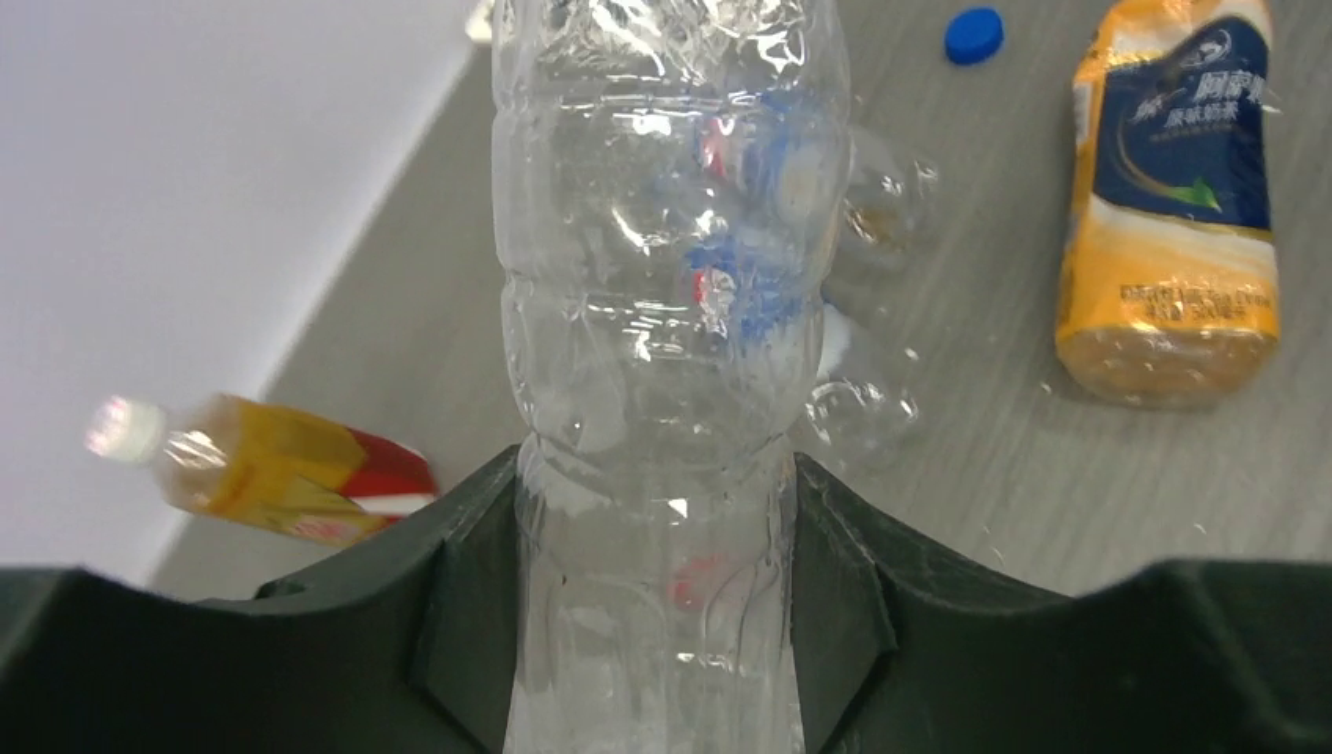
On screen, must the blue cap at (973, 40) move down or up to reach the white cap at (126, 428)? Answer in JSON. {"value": "down"}
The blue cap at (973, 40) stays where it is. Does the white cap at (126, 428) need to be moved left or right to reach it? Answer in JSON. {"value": "right"}
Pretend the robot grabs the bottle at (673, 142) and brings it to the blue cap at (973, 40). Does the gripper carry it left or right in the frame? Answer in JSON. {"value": "right"}
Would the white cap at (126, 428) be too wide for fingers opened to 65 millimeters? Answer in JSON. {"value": false}
